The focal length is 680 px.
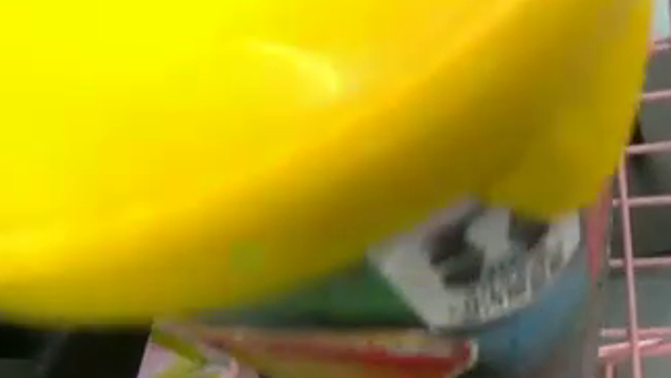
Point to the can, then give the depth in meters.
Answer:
(212, 38), 0.043 meters

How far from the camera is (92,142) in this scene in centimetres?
4.3

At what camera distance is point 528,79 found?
4.0 centimetres

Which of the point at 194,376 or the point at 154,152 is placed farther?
the point at 194,376

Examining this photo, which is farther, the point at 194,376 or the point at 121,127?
the point at 194,376

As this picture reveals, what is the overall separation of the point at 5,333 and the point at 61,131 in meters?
0.05

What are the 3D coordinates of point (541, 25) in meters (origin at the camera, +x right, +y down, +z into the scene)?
(0.012, -0.009, 0.038)

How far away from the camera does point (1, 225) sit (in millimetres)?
41

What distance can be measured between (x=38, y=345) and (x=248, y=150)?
0.182ft

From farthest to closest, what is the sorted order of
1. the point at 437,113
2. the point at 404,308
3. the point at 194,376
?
the point at 194,376, the point at 404,308, the point at 437,113

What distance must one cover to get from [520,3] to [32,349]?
0.07 metres

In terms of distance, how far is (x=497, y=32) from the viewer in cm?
3.8

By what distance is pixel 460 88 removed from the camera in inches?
1.50

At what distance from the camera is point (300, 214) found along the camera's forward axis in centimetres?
4.0

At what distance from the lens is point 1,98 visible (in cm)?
4.6

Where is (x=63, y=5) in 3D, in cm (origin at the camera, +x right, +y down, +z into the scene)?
(-1.8, -1.2, 4.8)

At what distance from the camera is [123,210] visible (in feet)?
0.13
